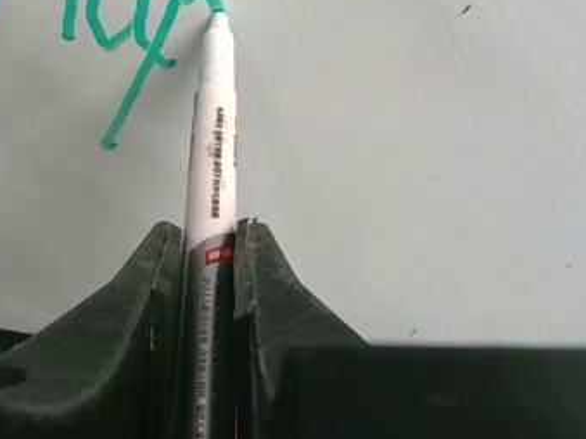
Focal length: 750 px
> So how far away from us is point (308, 37) in this picture? Give it in m. Tell me briefly.
The camera is separated from point (308, 37) by 0.190 meters.
> Please tell me the depth of point (2, 199) as seen from the camera. Give it in m. Answer in a sentence.
From the look of it, point (2, 199) is 0.226 meters from the camera.
> What is the Euclidean distance between point (554, 133) and point (337, 23)? Give it in m. Tell me briefly.
The straight-line distance between point (554, 133) and point (337, 23) is 0.076 meters.
> Assess if point (337, 23) is at a larger distance from the camera than point (554, 133).
nope
